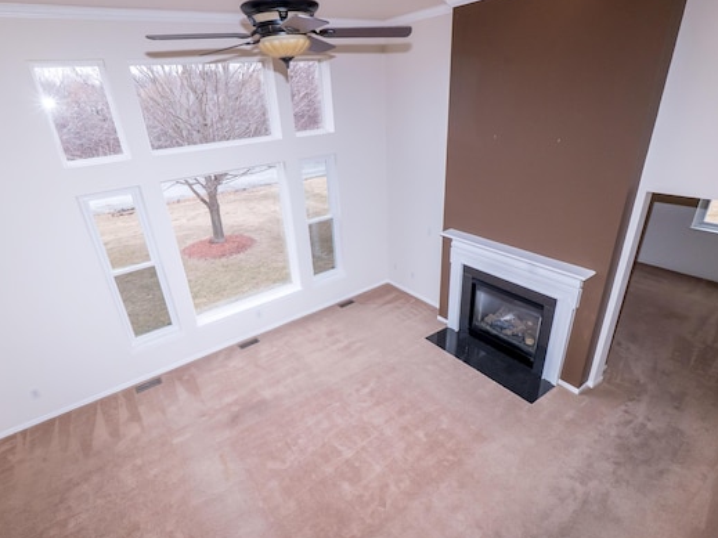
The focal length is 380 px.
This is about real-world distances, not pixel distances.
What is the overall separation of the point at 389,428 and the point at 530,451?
1231 mm

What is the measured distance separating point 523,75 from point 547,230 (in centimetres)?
145

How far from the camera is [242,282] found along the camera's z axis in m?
7.19

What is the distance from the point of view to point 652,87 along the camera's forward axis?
9.24 ft

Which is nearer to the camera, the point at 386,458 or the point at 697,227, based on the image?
the point at 386,458

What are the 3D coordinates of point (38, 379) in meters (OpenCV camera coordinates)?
(-3.23, 1.12, 3.67)

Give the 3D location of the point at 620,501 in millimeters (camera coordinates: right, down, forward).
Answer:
(1961, 1750, 2846)

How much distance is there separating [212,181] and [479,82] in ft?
17.0

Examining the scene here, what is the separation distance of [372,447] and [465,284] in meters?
2.26

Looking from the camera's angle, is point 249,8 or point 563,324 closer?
point 249,8

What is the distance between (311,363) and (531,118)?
3444 millimetres

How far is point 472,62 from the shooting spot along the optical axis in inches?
153

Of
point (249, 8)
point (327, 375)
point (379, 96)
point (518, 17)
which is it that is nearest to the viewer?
point (249, 8)

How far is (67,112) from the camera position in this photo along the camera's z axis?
3616 mm

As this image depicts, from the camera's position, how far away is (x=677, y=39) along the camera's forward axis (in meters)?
2.80

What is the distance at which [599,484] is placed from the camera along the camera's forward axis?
2.97 metres

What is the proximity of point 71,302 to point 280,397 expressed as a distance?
230cm

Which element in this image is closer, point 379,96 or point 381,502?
point 381,502

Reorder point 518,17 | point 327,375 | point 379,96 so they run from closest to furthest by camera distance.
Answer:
point 518,17
point 327,375
point 379,96

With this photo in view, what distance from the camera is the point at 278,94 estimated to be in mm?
4335

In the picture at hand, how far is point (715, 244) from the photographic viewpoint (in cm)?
585

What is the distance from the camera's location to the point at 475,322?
4791 millimetres

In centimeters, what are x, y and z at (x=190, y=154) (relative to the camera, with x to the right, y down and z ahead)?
(-178, -121, 395)
